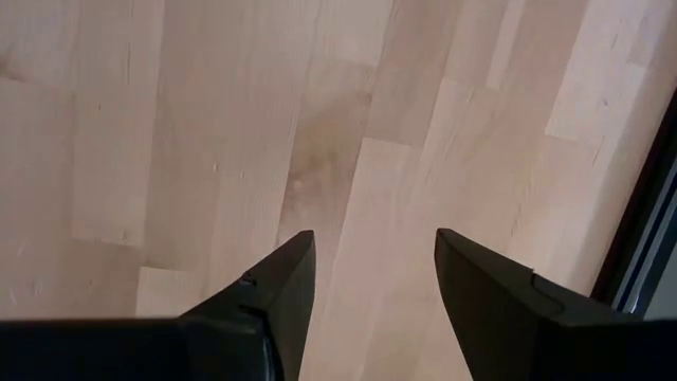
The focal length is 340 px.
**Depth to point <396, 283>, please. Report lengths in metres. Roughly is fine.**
0.28

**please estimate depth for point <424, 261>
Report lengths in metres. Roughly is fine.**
0.28

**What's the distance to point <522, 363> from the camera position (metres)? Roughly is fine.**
0.06

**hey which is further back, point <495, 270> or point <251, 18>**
point <251, 18>

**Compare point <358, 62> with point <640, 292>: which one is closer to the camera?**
point <358, 62>

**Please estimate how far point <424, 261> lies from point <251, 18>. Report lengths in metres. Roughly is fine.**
0.22

